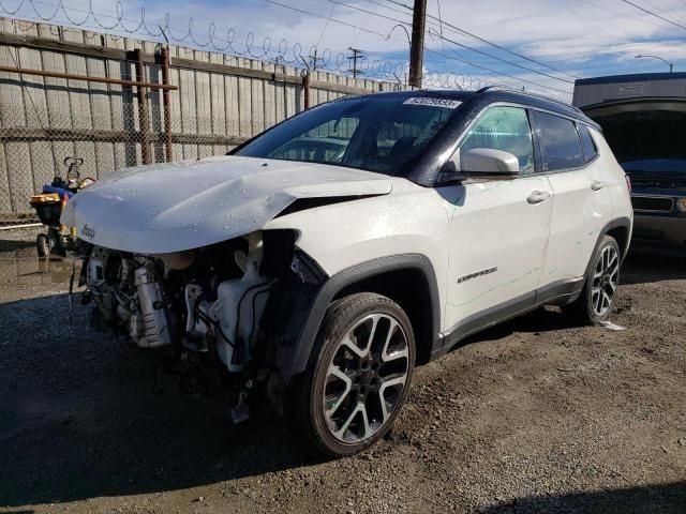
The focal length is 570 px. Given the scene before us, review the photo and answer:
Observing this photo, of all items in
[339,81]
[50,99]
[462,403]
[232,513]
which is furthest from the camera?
[339,81]

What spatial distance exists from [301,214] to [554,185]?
2318 mm

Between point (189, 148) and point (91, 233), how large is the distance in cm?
742

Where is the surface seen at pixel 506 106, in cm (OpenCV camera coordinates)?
(111, -102, 386)

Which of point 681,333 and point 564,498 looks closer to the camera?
point 564,498

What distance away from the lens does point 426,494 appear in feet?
8.76

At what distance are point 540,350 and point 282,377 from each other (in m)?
2.68

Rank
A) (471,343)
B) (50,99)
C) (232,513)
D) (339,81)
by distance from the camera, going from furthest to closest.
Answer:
(339,81)
(50,99)
(471,343)
(232,513)

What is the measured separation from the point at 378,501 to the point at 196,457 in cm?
96

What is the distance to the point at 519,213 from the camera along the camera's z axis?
368cm

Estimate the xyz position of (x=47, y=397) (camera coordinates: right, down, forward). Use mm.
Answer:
(-1787, 853, 3447)

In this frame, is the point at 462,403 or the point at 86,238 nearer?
the point at 86,238

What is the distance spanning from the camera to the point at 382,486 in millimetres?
2713

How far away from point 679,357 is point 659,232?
3150mm

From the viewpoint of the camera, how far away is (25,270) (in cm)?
640

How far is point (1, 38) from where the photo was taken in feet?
24.4

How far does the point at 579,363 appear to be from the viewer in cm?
423

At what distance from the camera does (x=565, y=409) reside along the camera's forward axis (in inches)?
138

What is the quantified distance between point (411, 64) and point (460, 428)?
42.4ft

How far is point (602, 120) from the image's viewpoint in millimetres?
8188

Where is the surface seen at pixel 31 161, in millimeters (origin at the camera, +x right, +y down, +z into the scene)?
(-4411, -1359, 8070)

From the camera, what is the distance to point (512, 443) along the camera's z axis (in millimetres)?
3104

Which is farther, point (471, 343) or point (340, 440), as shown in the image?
point (471, 343)
